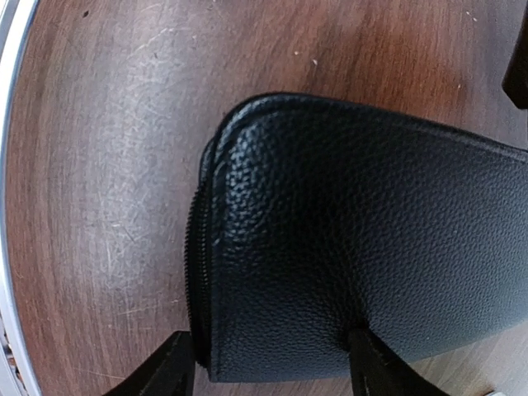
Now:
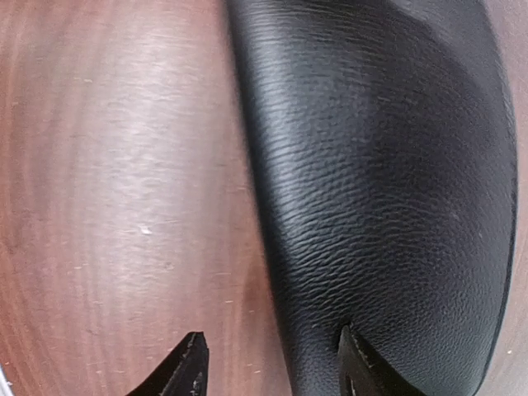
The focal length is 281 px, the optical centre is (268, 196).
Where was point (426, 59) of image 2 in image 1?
out of view
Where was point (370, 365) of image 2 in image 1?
on the gripper
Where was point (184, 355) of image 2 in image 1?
on the gripper
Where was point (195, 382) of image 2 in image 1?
on the gripper
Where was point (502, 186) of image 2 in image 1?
out of view
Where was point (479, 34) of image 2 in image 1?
out of view
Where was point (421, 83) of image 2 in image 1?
out of view
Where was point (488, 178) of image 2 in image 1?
out of view
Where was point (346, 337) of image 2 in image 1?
on the gripper
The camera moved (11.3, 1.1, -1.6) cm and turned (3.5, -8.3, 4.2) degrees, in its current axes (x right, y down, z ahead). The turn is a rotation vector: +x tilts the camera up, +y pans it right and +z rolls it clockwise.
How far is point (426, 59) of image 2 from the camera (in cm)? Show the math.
In image 1: out of view, so can't triangulate
Estimated depth ≈ 9.9 cm
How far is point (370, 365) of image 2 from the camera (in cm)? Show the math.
In image 1: it moves with the camera, so can't triangulate
Estimated depth ≈ 6.6 cm
